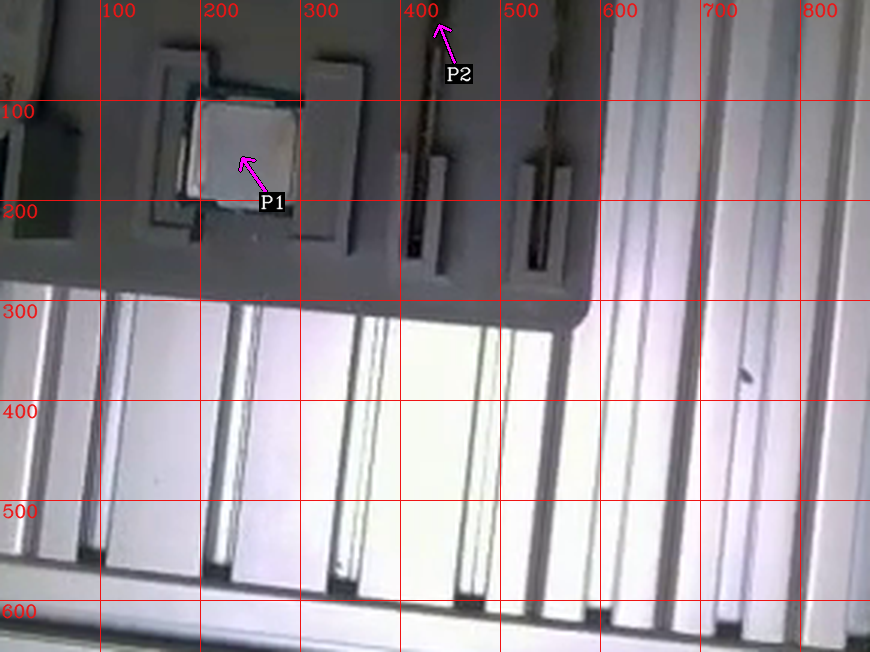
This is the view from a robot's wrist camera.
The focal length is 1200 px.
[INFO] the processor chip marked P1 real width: 1.3 inches.
